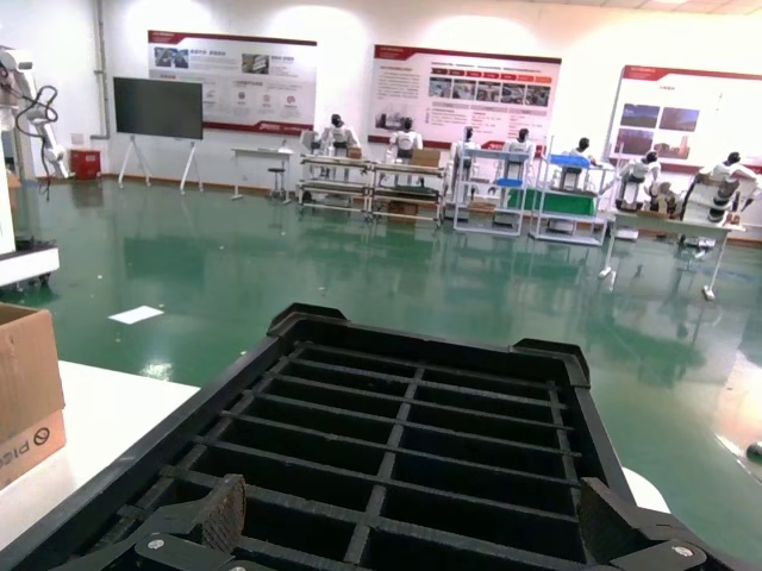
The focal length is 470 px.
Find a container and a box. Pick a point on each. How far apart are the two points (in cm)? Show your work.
Container: at (418, 393), depth ≈ 47.4 cm
Box: at (23, 380), depth ≈ 46.1 cm
Offset in the image plane ≈ 39.6 cm
Depth offset = 47.4 - 46.1 = 1.3 cm
Straight-line distance = sqrt(offset in the image plane^2 + depth offset^2) = sqrt(39.6^2 + 1.3^2) = 39.6 cm
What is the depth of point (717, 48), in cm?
517.4
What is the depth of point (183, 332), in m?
2.566
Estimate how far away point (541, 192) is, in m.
5.119
